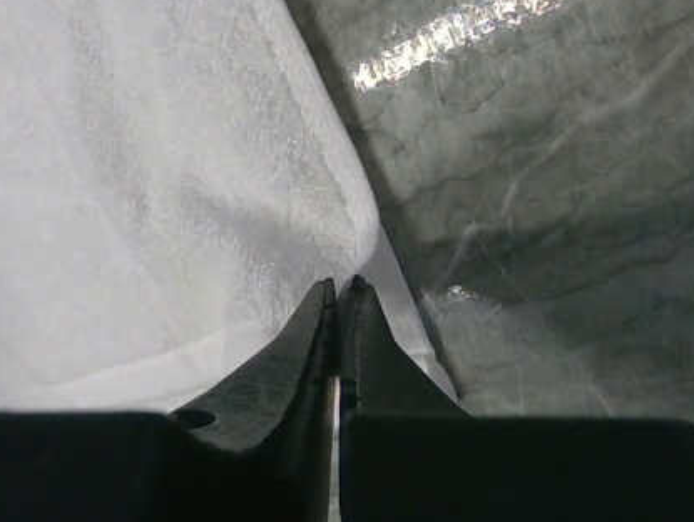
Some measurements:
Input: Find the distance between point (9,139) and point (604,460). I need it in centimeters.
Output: 25.4 centimeters
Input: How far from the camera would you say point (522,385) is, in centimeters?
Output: 15.0 centimeters
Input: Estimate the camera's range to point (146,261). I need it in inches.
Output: 8.5 inches
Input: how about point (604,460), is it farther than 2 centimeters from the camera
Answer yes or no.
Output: Yes
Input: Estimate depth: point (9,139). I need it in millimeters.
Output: 240 millimeters
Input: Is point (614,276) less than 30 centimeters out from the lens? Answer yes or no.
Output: Yes
